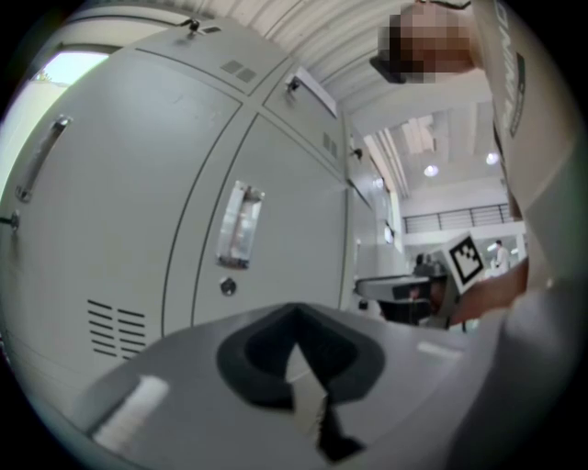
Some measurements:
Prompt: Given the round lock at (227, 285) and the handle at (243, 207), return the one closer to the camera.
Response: round lock

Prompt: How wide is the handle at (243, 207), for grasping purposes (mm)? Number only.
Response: 42

